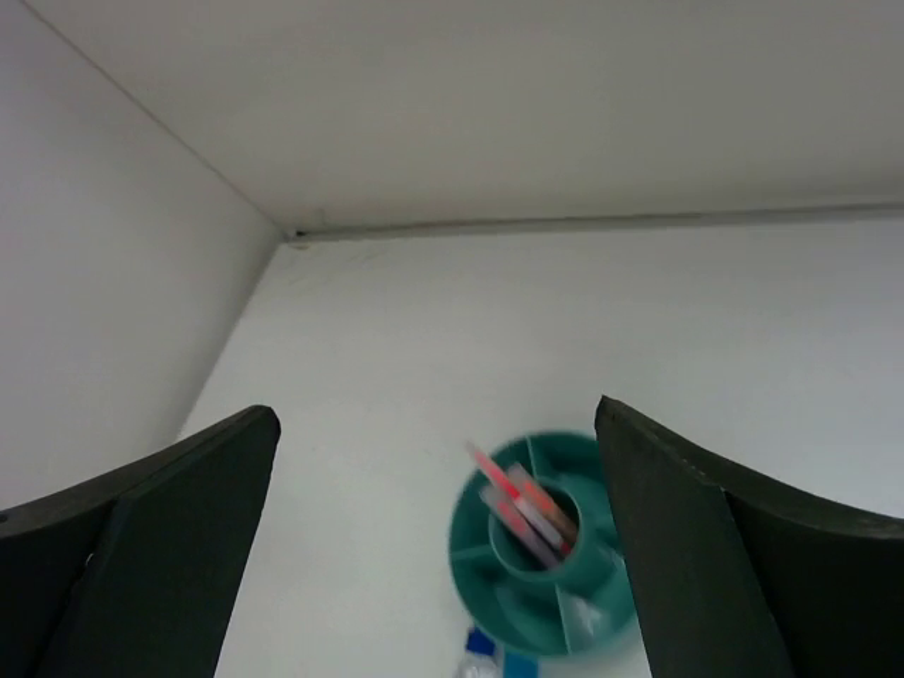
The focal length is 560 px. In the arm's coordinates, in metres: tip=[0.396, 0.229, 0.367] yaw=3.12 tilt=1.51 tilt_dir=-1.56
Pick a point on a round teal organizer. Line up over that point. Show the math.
Round teal organizer: pixel (567, 610)
Where the gripper would land: (657, 621)
Offset right in the image ≈ -0.041 m
Offset up in the image ≈ -0.004 m
Image right, in the arm's axes = (cos(yaw), sin(yaw)) = (cos(3.12), sin(3.12)) = (-1.000, 0.022)
Image up, in the arm's axes = (-sin(yaw), cos(yaw)) = (-0.022, -1.000)
Move = offset right × image right + offset up × image up = -0.041 × (-1.000, 0.022) + (-0.004) × (-0.022, -1.000) = (0.041, 0.003) m
Goal = tip + move = (0.396, 0.229) + (0.041, 0.003) = (0.437, 0.232) m
Length of the move = √(0.041² + 0.003²) = 0.041 m
Lined up before the move (within 0.02 m)? 0.041 ≥ 0.02, so no
